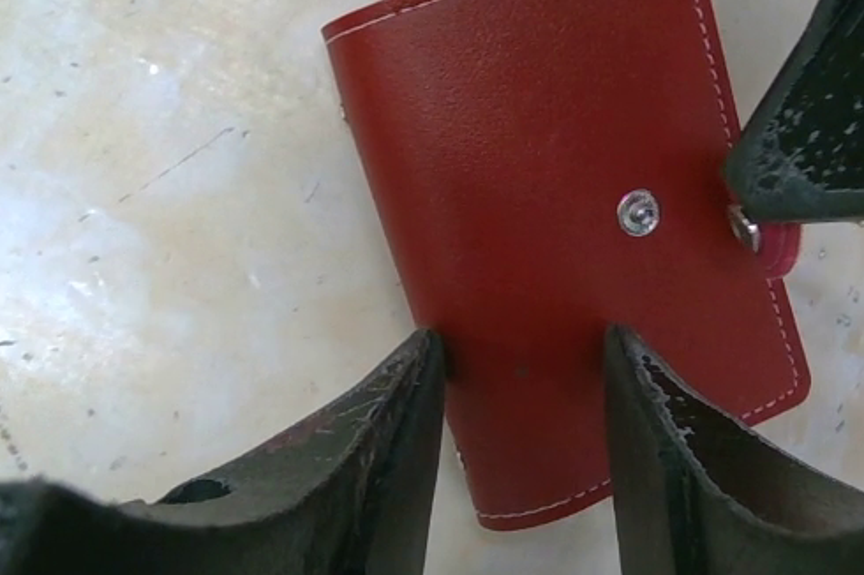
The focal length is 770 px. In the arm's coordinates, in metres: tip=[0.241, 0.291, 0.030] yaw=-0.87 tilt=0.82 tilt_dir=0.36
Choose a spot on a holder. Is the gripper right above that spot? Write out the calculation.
Holder: at (554, 166)
Where the gripper would land: (523, 346)
Gap right in the image ≈ 0.005 m
Gap up in the image ≈ 0.035 m
Image right, in the arm's axes = (cos(yaw), sin(yaw)) = (cos(-0.87), sin(-0.87)) = (0.645, -0.764)
Image up, in the arm's axes = (-sin(yaw), cos(yaw)) = (0.764, 0.645)
Move = gap right × image right + gap up × image up = 0.005 × (0.645, -0.764) + 0.035 × (0.764, 0.645) = (0.030, 0.019) m
New position = tip + move = (0.241, 0.291) + (0.030, 0.019) = (0.271, 0.310) m
Distance to move = √(0.030² + 0.019²) = 0.036 m
Lined up (within 0.02 m)? 0.036 ≥ 0.02, so no
